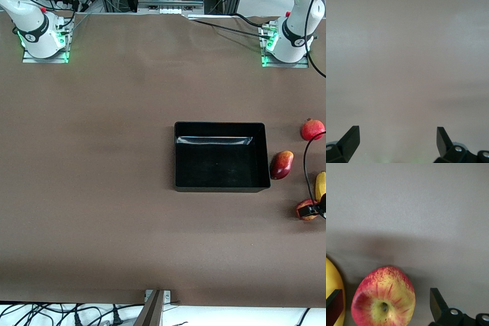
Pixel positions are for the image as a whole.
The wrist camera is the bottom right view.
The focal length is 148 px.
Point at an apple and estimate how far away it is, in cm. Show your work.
Location: (384, 301)
Edges: (354, 296), (415, 296)
Size in pixels = 415 − 354 = 61 px
Actual size ≈ 6.8 cm
Depth = focal length × actual size / size in pixels = 148 × 6.8 / 61 = 16.5 cm
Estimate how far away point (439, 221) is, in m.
0.21
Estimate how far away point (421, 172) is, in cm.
20.0
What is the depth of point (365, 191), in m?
0.20
